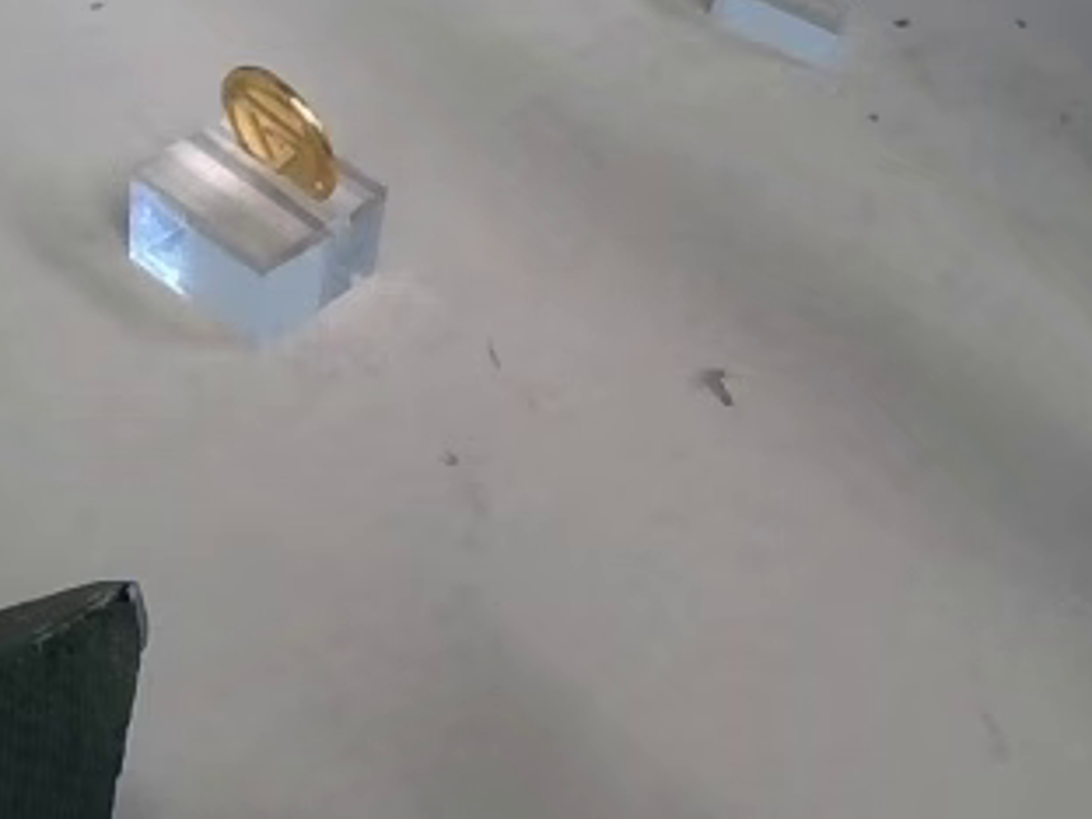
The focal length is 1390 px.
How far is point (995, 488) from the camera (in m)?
0.229
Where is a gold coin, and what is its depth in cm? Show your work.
Location: (271, 117)
Opposite edges: (226, 77), (335, 186)
Size in the image = √((335 - 226)² + (186 - 77)²) = 154 px
Physical size ≈ 2.4 cm
Distance from the camera = focal length × physical size / size in the image = 1390 × 2.4 / 154 = 21.7 cm
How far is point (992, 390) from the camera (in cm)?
24.6
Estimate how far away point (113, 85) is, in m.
0.246
